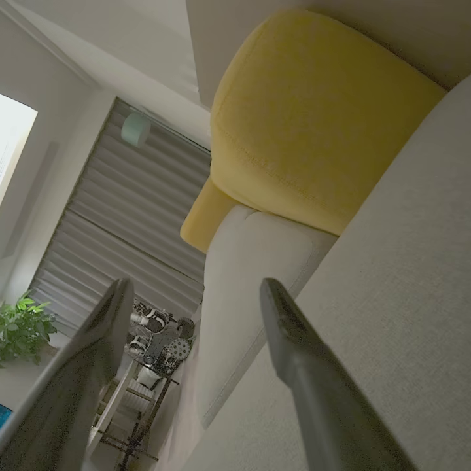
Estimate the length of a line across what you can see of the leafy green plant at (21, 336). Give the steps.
Physical span ≈ 62.0 cm
Edge pixels: (12, 305), (28, 360)
Apparent span = √((28 − 12)² + (360 − 305)²) = 57 px
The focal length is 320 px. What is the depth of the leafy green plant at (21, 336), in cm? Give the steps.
Distance = focal length × physical span / apparent span = 320 × 62.0 / 57 = 348.1 cm
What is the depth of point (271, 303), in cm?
10.1
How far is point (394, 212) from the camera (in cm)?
37.9
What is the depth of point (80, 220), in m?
3.97
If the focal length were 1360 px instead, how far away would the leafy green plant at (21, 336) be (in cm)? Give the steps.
Distance = focal length × physical span / apparent span = 1360 × 62.0 / 57 = 1479.3 cm
